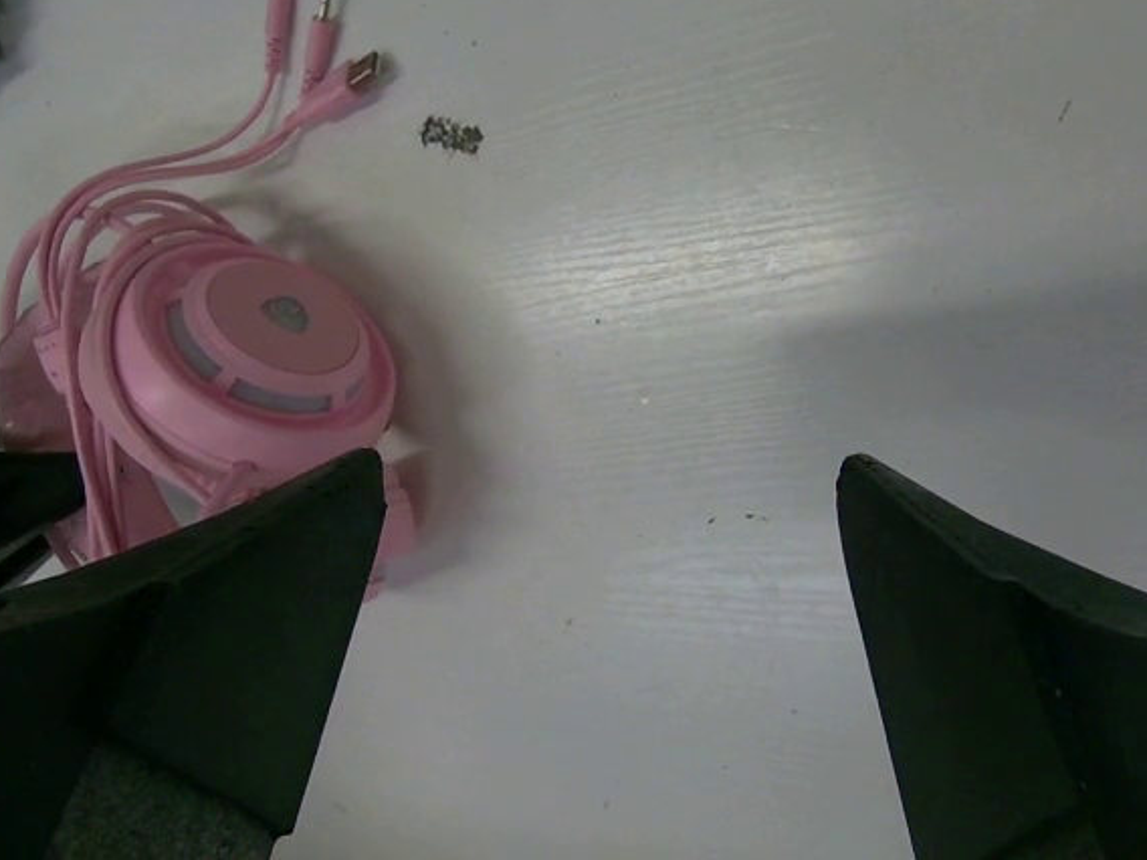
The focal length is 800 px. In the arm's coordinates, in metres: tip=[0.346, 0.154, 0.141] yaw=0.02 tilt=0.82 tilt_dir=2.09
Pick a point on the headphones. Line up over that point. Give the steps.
Headphones: at (213, 370)
Where the gripper would land: (797, 372)
Gap right in the image ~ -0.169 m
Gap up in the image ~ 0.000 m
Image right, in the arm's axes = (cos(yaw), sin(yaw)) = (cos(0.02), sin(0.02)) = (1.000, 0.020)
Image up, in the arm's axes = (-sin(yaw), cos(yaw)) = (-0.020, 1.000)
Move = gap right * image right + gap up * image up = -0.169 * (1.000, 0.020) + 0.000 * (-0.020, 1.000) = (-0.169, -0.003) m
Target = tip + move = (0.346, 0.154) + (-0.169, -0.003) = (0.177, 0.151) m
Distance to move = sqrt((-0.169)**2 + (-0.003)**2) = 0.169 m
Lined up to begin with (within 0.02 m)? 0.169 >= 0.02, so no
